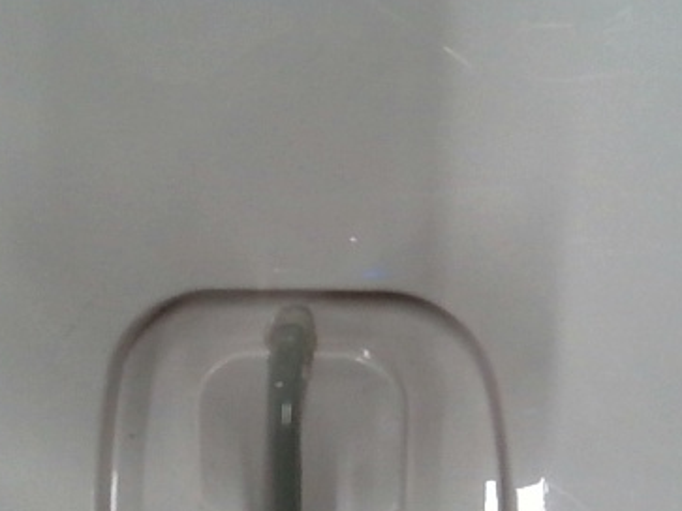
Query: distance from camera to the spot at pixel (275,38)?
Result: The camera is 6.1 in from the spot at pixel (275,38).
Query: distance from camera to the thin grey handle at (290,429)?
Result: The camera is 5.9 in from the thin grey handle at (290,429).
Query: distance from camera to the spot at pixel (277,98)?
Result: The camera is 6.2 in from the spot at pixel (277,98).
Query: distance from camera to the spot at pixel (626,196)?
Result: The camera is 6.0 in from the spot at pixel (626,196).
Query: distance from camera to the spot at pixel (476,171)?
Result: The camera is 6.1 in from the spot at pixel (476,171).
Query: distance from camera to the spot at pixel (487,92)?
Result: The camera is 6.0 in from the spot at pixel (487,92).
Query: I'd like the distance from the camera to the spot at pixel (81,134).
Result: Estimated at 6.4 in.
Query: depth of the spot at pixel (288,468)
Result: I'd estimate 5.7 in.
